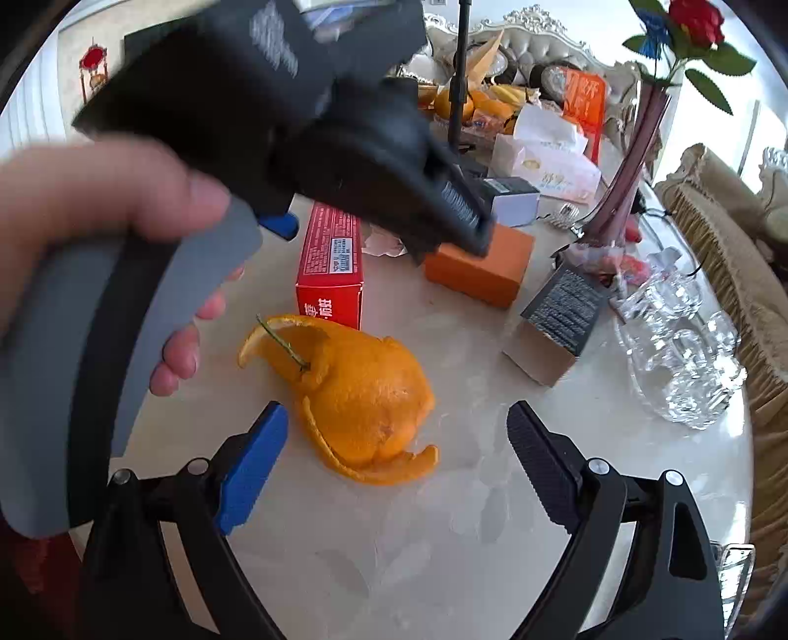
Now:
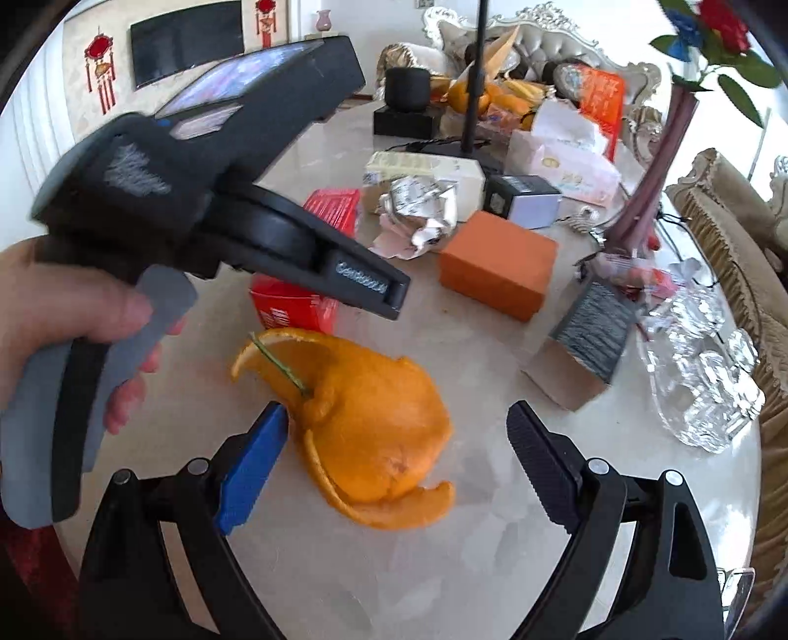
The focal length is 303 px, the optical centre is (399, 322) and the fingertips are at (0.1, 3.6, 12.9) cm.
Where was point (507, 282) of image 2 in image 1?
[486, 274]
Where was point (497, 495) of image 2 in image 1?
[481, 463]
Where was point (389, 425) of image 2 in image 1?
[376, 393]
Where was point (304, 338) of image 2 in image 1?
[302, 322]
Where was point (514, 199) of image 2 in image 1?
[494, 199]
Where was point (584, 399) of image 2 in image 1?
[559, 374]
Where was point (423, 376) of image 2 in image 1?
[407, 354]
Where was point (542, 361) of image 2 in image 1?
[518, 341]
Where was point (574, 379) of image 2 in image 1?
[549, 357]
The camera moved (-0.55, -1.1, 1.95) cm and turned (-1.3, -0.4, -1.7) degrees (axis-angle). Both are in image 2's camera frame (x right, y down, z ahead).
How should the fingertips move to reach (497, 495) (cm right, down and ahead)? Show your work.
Match in image 1: (481, 463)
Lens distortion: too large to triangulate
Depth by eye ≈ 11.9 cm
Right of the camera ≈ 4.6 cm
Down from the camera ≈ 8.0 cm
From the fingertips = (right, down, depth) − fingertips = (4.6, 8.0, 11.9) − (0.1, 3.6, 12.9) = (4.5, 4.4, -1.0) cm
Between the fingers? no
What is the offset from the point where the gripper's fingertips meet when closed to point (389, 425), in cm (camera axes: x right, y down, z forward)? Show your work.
Match in image 1: (376, 393)
Lens distortion: too large to triangulate
Depth by eye ≈ 10.2 cm
Right of the camera = (x − centre x) × depth ÷ focal length = (389 − 399) × 10.2 ÷ 303 = -0.3 cm
Down from the camera = (y − centre y) × depth ÷ focal length = (425 − 322) × 10.2 ÷ 303 = 3.5 cm
From the fingertips = (right, down, depth) − fingertips = (-0.3, 3.5, 10.2) − (0.1, 3.6, 12.9) = (-0.4, -0.1, -2.7) cm
Between the fingers? maybe
